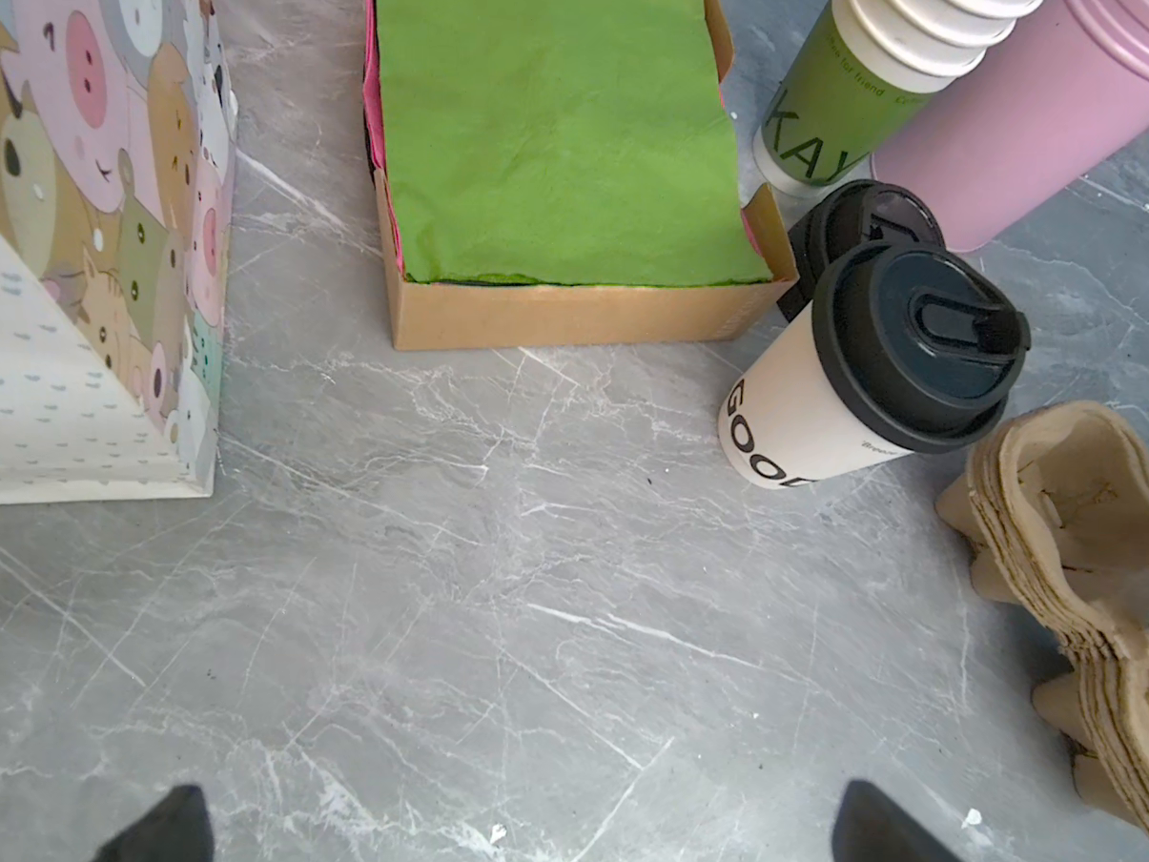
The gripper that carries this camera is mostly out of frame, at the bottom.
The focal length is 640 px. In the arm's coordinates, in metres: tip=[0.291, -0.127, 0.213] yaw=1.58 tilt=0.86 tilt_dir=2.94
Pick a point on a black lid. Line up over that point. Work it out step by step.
Black lid: at (921, 332)
Where the gripper would land: (418, 751)
Error right in the image ≈ 0.176 m
Error up in the image ≈ 0.144 m
Image right, in the arm's axes = (cos(yaw), sin(yaw)) = (cos(1.58), sin(1.58)) = (-0.009, 1.000)
Image up, in the arm's axes = (-sin(yaw), cos(yaw)) = (-1.000, -0.009)
Move = error right × image right + error up × image up = 0.176 × (-0.009, 1.000) + 0.144 × (-1.000, -0.009) = (-0.146, 0.175) m
New position = tip + move = (0.291, -0.127) + (-0.146, 0.175) = (0.145, 0.048) m
Distance to move = √((-0.146)² + 0.175²) = 0.228 m
Lined up to begin with (within 0.02 m)? 0.228 ≥ 0.02, so no
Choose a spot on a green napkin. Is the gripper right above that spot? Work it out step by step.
Green napkin: at (559, 129)
Where the gripper would land: (418, 751)
Error right in the image ≈ 0.052 m
Error up in the image ≈ 0.282 m
Image right, in the arm's axes = (cos(yaw), sin(yaw)) = (cos(1.58), sin(1.58)) = (-0.009, 1.000)
Image up, in the arm's axes = (-sin(yaw), cos(yaw)) = (-1.000, -0.009)
Move = error right × image right + error up × image up = 0.052 × (-0.009, 1.000) + 0.282 × (-1.000, -0.009) = (-0.282, 0.049) m
New position = tip + move = (0.291, -0.127) + (-0.282, 0.049) = (0.009, -0.078) m
Distance to move = √((-0.282)² + 0.049²) = 0.286 m
Lined up (within 0.02 m)? 0.286 ≥ 0.02, so no
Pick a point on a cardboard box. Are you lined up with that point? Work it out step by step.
Cardboard box: at (444, 316)
Where the gripper would land: (418, 751)
Error right in the image ≈ -0.001 m
Error up in the image ≈ 0.178 m
Image right, in the arm's axes = (cos(yaw), sin(yaw)) = (cos(1.58), sin(1.58)) = (-0.009, 1.000)
Image up, in the arm's axes = (-sin(yaw), cos(yaw)) = (-1.000, -0.009)
Move = error right × image right + error up × image up = -0.001 × (-0.009, 1.000) + 0.178 × (-1.000, -0.009) = (-0.178, -0.003) m
New position = tip + move = (0.291, -0.127) + (-0.178, -0.003) = (0.113, -0.130) m
Distance to move = √((-0.178)² + (-0.003)²) = 0.178 m
Lined up (within 0.02 m)? 0.178 ≥ 0.02, so no
